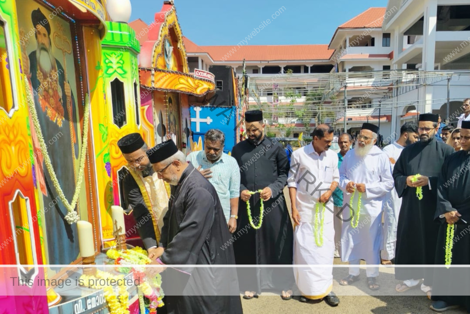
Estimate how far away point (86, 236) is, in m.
2.215
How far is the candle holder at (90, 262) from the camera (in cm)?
231.8
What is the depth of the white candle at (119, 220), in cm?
264.5
